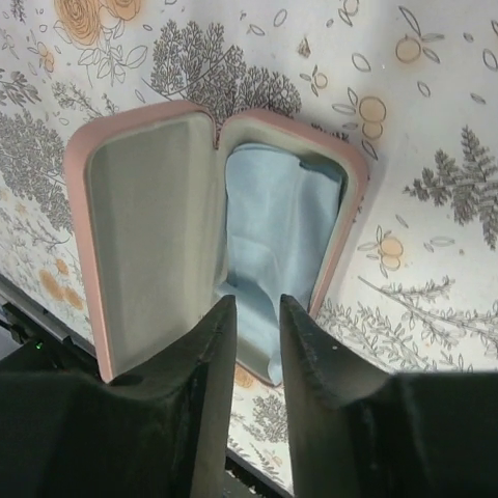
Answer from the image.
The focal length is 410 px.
the light blue cloth seen at (282, 206) fingertip range - 6 cm
